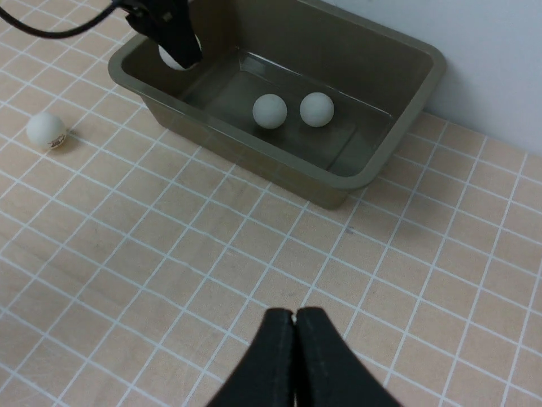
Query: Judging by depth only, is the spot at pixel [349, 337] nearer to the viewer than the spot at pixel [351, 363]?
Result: no
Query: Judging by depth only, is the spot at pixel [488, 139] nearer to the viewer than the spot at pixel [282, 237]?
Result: no
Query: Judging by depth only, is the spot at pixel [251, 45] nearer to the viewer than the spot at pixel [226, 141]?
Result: no
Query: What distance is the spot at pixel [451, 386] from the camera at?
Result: The spot at pixel [451, 386] is at a depth of 44.4 centimeters.
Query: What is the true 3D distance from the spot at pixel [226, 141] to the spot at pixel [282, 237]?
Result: The distance from the spot at pixel [226, 141] to the spot at pixel [282, 237] is 11.4 centimeters.
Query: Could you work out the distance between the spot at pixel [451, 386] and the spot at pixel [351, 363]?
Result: As the crow flies, the spot at pixel [451, 386] to the spot at pixel [351, 363] is 40.6 centimeters.
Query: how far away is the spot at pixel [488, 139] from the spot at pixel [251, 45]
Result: The distance of the spot at pixel [251, 45] from the spot at pixel [488, 139] is about 31.8 centimeters.
